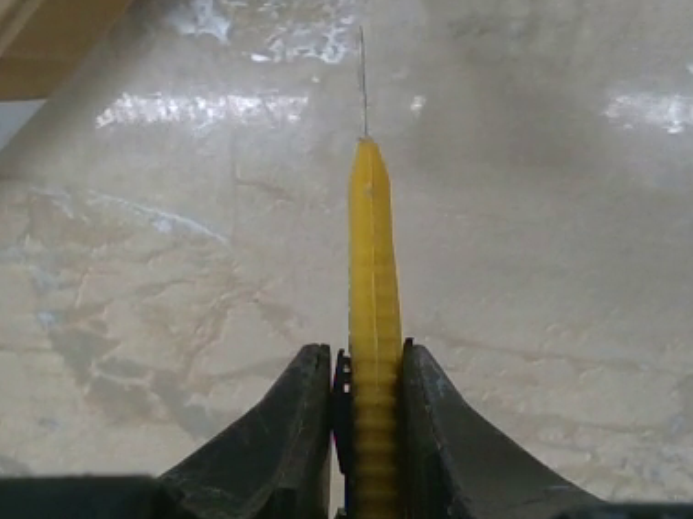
What distance separates point <153, 307> from the camera, in centimetres? Just the number.
25.0

Say how far point <202, 81> is from point <125, 129>. I need it in centimetres. Just the number.
3.1

How far away does point <202, 81> sit from the point where this was shot, in centimetres? Just the number.
20.6

